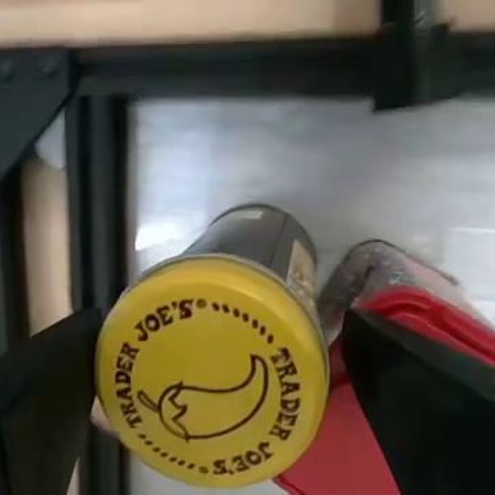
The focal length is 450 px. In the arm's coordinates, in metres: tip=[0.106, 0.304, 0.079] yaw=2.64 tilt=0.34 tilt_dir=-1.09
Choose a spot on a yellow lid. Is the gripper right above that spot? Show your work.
Yellow lid: pixel (211, 351)
Going straight down, the gripper lands at: (229, 328)
Gap right in the picture ≈ 0.001 m
Gap up in the picture ≈ 0.004 m
Picture right, in the arm's axes = (cos(yaw), sin(yaw)) = (cos(2.64), sin(2.64)) = (-0.877, 0.481)
Picture up, in the arm's axes = (-sin(yaw), cos(yaw)) = (-0.481, -0.877)
Move = gap right × picture right + gap up × picture up = 0.001 × (-0.877, 0.481) + 0.004 × (-0.481, -0.877) = (-0.003, -0.003) m
New position = tip + move = (0.106, 0.304) + (-0.003, -0.003) = (0.103, 0.301) m
Distance to move = √((-0.003)² + (-0.003)²) = 0.004 m
Lined up (within 0.02 m)? 0.004 < 0.02, so yes
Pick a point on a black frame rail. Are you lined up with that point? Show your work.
Black frame rail: pixel (420, 63)
Going straight down, the gripper lands at: (229, 328)
Gap right in the picture ≈ 0.048 m
Gap up in the picture ≈ 0.072 m
Picture right, in the arm's axes = (cos(yaw), sin(yaw)) = (cos(2.64), sin(2.64)) = (-0.877, 0.481)
Picture up, in the arm's axes = (-sin(yaw), cos(yaw)) = (-0.481, -0.877)
Move = gap right × picture right + gap up × picture up = 0.048 × (-0.877, 0.481) + 0.072 × (-0.481, -0.877) = (-0.077, -0.040) m
New position = tip + move = (0.106, 0.304) + (-0.077, -0.040) = (0.029, 0.264) m
Distance to move = √((-0.077)² + (-0.040)²) = 0.087 m
Lined up (within 0.02 m)? 0.087 ≥ 0.02, so no
